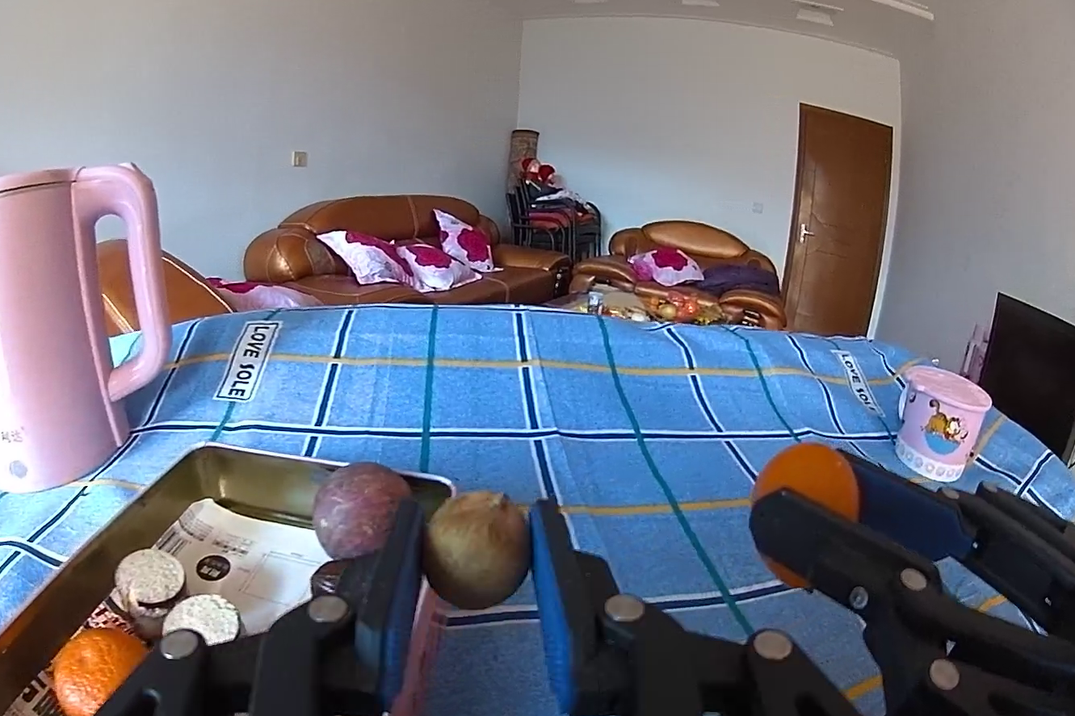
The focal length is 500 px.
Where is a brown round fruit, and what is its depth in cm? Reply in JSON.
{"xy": [474, 543], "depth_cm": 10.4}
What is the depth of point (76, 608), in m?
0.144
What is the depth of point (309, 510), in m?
0.240
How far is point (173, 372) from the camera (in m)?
0.377
